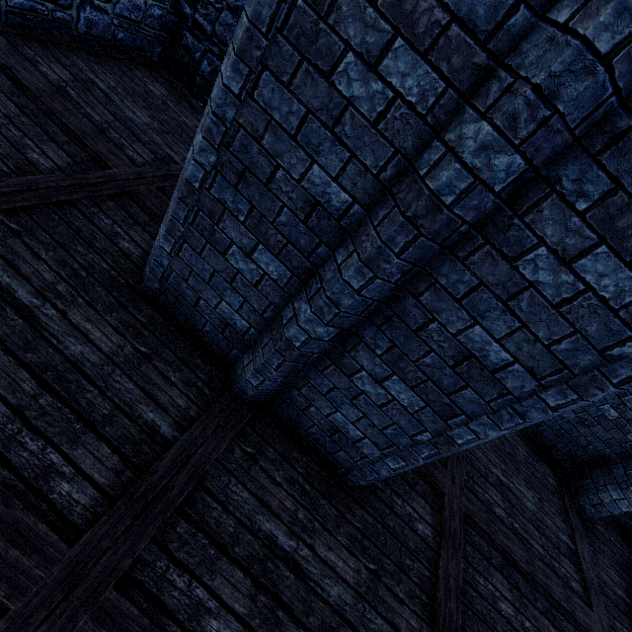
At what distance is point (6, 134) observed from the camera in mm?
3418

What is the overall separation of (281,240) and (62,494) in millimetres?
2272

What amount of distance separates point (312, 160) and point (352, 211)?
0.41m

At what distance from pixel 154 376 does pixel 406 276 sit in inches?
92.5

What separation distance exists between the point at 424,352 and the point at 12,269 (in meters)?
3.47

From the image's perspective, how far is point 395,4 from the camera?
156 centimetres

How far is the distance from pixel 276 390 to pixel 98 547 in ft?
5.50

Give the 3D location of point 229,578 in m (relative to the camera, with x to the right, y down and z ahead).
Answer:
(-0.64, 1.94, 2.34)

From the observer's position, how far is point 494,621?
11.5 ft

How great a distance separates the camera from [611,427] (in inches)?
235

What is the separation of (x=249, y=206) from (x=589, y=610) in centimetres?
700

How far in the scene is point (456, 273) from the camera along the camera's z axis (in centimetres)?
200

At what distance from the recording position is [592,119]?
1434 mm

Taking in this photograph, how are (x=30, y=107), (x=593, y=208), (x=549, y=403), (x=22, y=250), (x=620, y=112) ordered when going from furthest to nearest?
1. (x=30, y=107)
2. (x=22, y=250)
3. (x=549, y=403)
4. (x=593, y=208)
5. (x=620, y=112)

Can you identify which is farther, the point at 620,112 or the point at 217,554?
the point at 217,554

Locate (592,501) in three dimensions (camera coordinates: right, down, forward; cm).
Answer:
(525, 351, 599)

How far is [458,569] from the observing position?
3578 millimetres

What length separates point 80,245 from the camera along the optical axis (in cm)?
319

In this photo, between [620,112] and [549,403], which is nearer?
[620,112]

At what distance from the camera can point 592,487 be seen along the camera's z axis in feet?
20.1

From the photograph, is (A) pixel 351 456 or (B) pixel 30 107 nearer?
(A) pixel 351 456

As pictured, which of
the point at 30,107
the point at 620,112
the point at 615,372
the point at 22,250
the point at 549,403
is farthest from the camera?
the point at 30,107

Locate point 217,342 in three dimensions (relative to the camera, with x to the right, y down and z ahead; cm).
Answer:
(-101, 27, 324)
